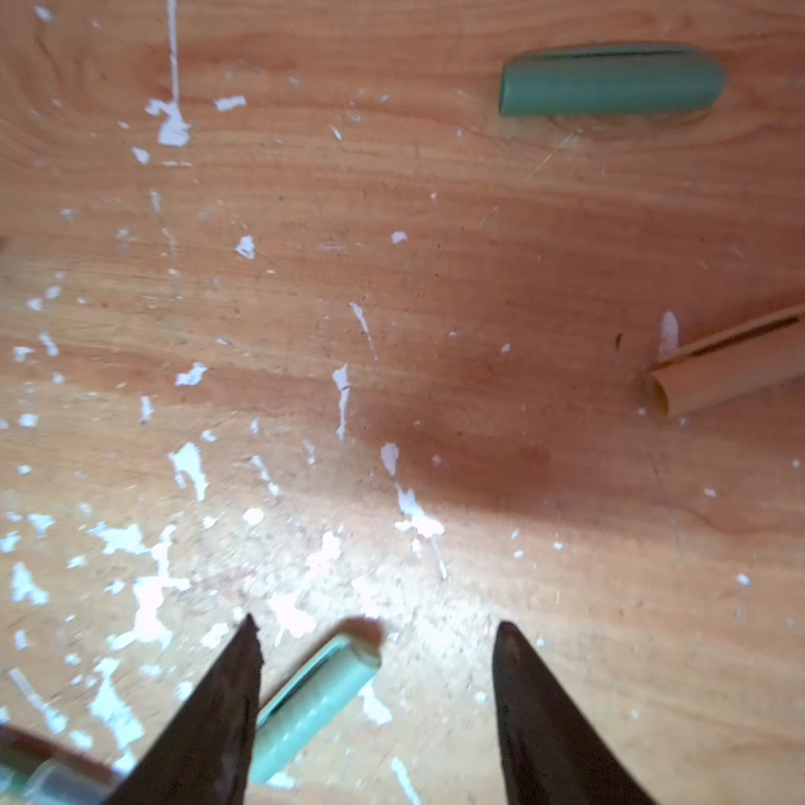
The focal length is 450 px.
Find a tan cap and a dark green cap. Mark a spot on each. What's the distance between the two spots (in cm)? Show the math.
Tan cap: pixel (765, 359), depth ~ 12.6 cm
Dark green cap: pixel (609, 81), depth ~ 12.5 cm
Gap in the image plane ~ 8.5 cm
Depth gap = 12.6 - 12.5 = 0.1 cm
Total distance = sqrt(gap in the image plane**2 + depth gap**2) = sqrt(8.5**2 + 0.1**2) = 8.5 cm
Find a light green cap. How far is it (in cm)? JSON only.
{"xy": [314, 703], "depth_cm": 15.0}
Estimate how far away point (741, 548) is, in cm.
13.9
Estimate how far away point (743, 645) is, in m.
0.14
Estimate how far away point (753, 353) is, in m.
0.13
